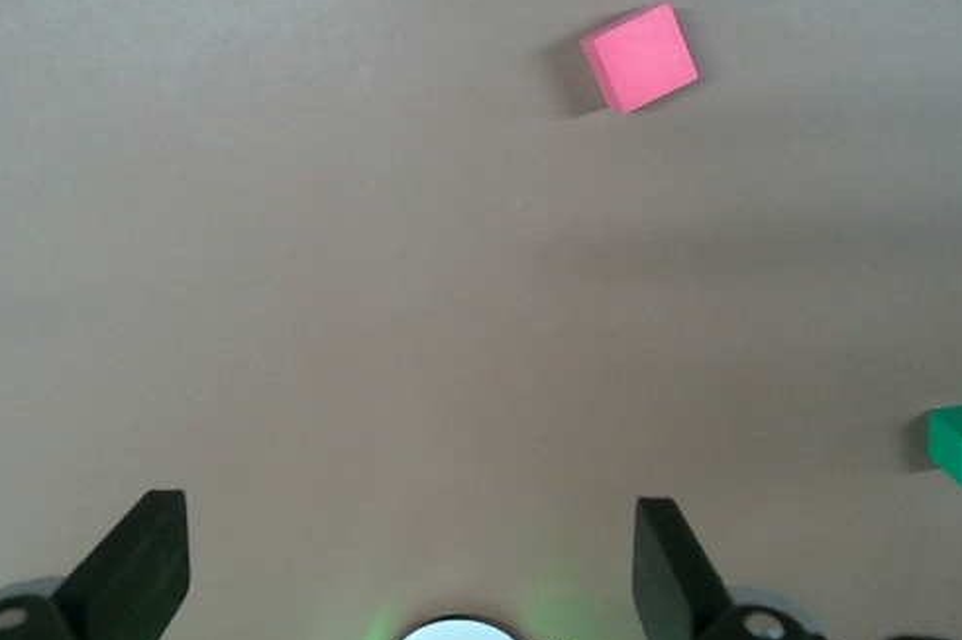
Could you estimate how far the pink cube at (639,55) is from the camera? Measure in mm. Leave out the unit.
544
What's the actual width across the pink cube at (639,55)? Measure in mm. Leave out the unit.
66
